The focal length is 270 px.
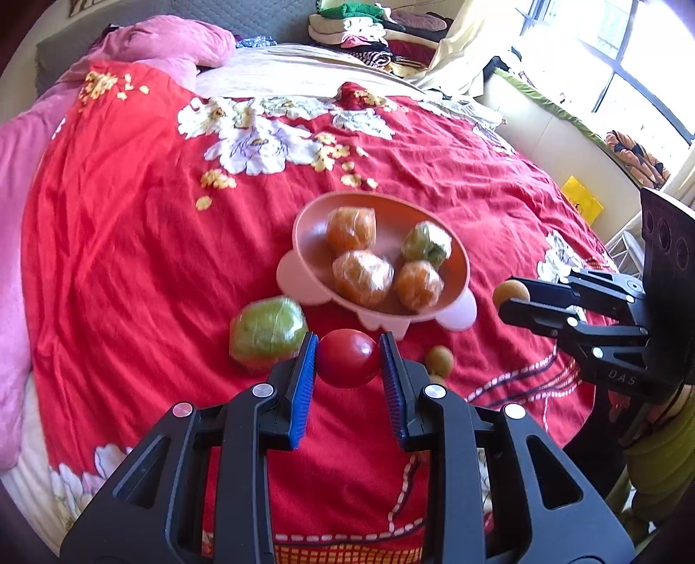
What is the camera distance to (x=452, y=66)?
114.3cm

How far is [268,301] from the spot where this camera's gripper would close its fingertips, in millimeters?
62

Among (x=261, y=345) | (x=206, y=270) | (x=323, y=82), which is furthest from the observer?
(x=323, y=82)

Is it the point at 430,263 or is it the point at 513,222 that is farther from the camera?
the point at 513,222

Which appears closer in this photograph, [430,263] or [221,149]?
[430,263]

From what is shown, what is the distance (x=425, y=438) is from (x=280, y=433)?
41 mm

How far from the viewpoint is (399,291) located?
0.641 ft

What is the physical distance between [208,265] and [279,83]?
62.4 cm

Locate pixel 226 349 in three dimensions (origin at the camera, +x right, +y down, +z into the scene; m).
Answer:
(-0.081, 0.048, 0.163)

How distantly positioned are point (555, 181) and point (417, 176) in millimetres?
1605

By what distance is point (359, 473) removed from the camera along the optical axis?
5.13 inches

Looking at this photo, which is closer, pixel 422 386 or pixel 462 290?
pixel 422 386

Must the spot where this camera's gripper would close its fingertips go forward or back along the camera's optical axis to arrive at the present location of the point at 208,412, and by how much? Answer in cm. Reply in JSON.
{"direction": "back", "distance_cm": 6.1}

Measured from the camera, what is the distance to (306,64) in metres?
0.749

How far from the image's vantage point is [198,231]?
0.202 metres

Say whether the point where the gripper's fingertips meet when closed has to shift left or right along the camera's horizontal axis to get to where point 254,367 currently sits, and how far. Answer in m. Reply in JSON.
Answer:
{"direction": "left", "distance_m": 0.057}

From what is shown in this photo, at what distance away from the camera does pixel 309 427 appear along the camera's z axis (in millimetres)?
144

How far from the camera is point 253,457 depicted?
5.0 cm

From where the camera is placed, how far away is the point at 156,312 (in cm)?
16.5

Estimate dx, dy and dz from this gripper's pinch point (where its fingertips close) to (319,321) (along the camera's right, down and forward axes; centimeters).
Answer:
(-1.9, -0.4, 5.6)

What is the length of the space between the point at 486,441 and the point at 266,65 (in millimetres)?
1089

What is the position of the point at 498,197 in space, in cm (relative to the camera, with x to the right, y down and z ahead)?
(22.2, -11.8, 33.4)

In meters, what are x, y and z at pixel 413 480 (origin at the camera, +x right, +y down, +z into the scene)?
(0.043, 0.132, 0.133)

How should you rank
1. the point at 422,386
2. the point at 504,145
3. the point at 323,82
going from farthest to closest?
the point at 323,82
the point at 504,145
the point at 422,386

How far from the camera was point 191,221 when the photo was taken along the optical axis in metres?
0.207

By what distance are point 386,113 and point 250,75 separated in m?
0.504

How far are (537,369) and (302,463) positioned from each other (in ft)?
0.699
